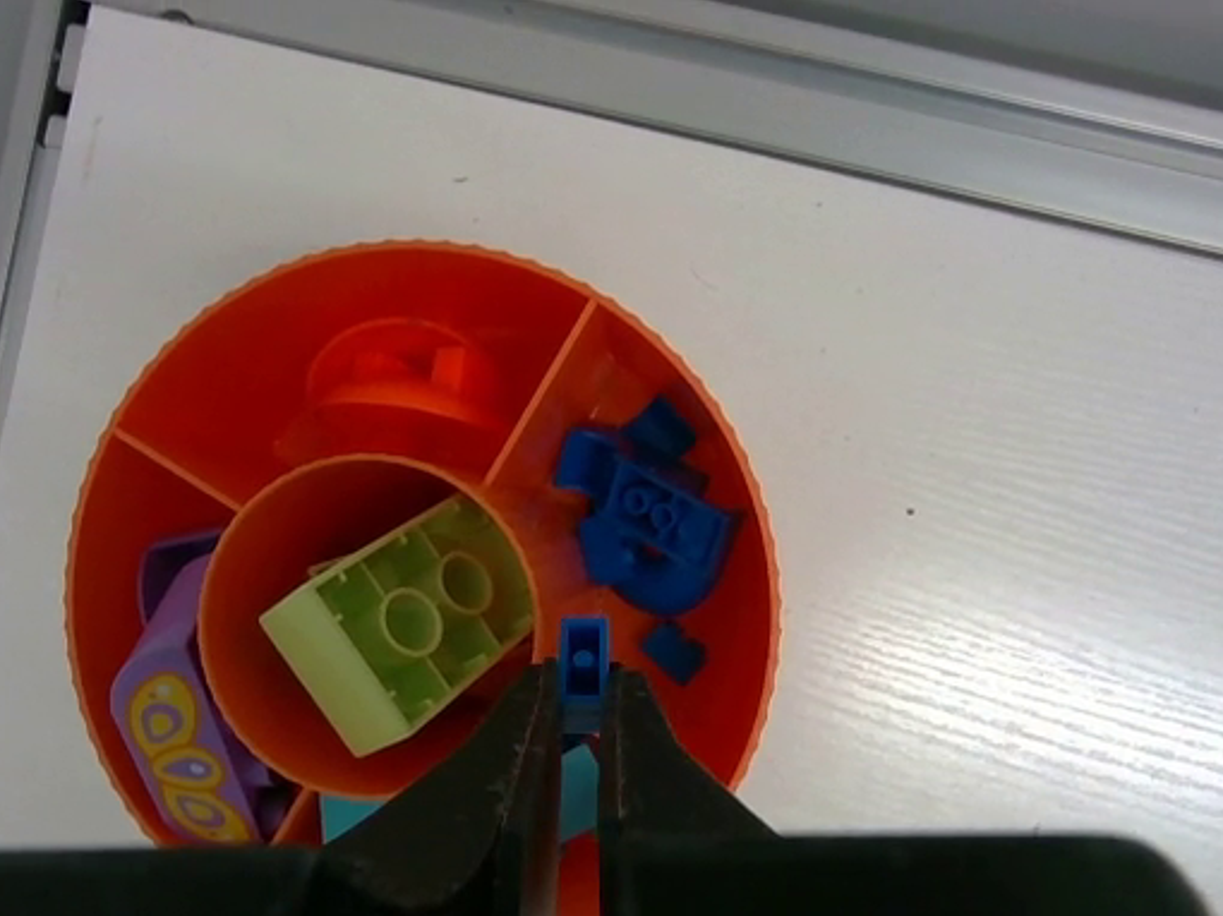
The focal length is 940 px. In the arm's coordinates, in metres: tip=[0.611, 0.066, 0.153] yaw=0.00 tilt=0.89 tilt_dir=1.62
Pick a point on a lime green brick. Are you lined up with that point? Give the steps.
Lime green brick: at (418, 612)
Going straight down, the gripper lands at: (585, 688)
Gap right in the picture ≈ -0.033 m
Gap up in the picture ≈ 0.012 m
Picture right, in the arm's axes = (cos(yaw), sin(yaw)) = (cos(0.00), sin(0.00)) = (1.000, 0.000)
Picture up, in the arm's axes = (-sin(yaw), cos(yaw)) = (0.000, 1.000)
Move = gap right × picture right + gap up × picture up = -0.033 × (1.000, 0.000) + 0.012 × (0.000, 1.000) = (-0.033, 0.012) m
Goal = tip + move = (0.611, 0.066) + (-0.033, 0.012) = (0.578, 0.078) m
Length of the move = √((-0.033)² + 0.012²) = 0.035 m
Lined up (within 0.02 m)? 0.035 ≥ 0.02, so no
